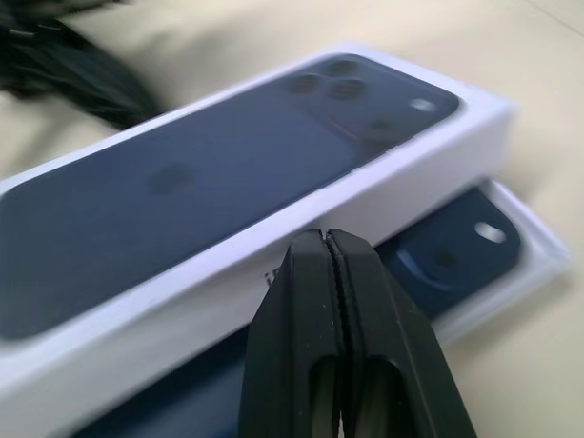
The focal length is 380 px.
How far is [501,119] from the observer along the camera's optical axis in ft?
0.379

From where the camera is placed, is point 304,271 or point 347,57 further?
point 347,57

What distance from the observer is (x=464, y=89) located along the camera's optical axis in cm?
12.5

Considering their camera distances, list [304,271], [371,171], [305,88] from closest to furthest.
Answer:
1. [304,271]
2. [371,171]
3. [305,88]

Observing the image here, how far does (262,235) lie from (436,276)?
0.061 metres

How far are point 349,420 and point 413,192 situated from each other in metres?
0.070

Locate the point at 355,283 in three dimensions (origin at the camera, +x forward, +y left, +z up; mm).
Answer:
(69, -12, -12)

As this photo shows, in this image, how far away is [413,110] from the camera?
11.9 centimetres

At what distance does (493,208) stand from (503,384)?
0.058m

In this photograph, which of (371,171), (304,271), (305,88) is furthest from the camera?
(305,88)

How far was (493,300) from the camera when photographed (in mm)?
119

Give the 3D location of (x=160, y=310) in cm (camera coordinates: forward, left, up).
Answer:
(8.5, 3.0, -2.1)

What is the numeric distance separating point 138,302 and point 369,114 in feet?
0.289

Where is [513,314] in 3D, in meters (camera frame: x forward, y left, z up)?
(0.118, -0.070, -0.030)

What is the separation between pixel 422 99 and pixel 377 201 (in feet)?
0.139

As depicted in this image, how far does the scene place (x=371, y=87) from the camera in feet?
0.437

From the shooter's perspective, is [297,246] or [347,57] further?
[347,57]

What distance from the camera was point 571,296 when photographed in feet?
0.392

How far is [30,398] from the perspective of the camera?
0.084 meters

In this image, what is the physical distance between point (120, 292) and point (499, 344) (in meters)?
0.109

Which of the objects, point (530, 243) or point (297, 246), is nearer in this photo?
point (297, 246)

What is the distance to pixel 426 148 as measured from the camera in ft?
0.347

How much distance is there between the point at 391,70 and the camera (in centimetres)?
14.0
